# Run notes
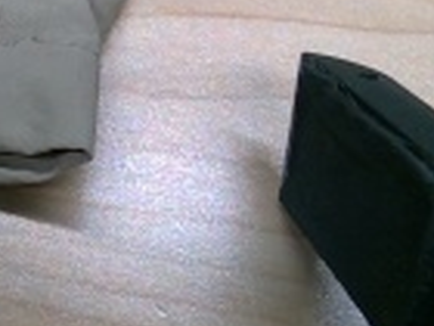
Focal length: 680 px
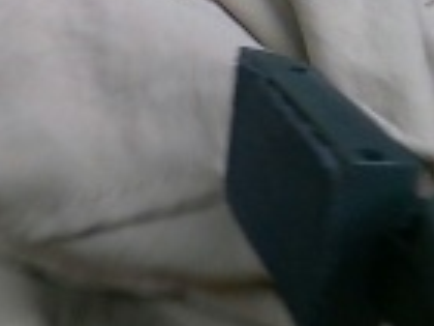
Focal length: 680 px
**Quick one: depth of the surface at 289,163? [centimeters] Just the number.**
9.0

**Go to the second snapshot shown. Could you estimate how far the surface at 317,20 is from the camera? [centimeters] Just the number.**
18.8

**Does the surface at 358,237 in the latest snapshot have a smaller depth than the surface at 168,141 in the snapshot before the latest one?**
yes

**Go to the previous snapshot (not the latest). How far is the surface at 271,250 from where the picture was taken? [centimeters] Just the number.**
11.6

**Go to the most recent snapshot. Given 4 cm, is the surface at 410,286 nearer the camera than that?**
no

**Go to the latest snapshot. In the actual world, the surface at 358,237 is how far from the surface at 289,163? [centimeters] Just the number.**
1.3

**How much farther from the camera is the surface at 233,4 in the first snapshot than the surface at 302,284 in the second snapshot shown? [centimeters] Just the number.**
4.3

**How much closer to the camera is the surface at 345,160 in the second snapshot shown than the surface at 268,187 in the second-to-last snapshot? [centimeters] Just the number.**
4.0

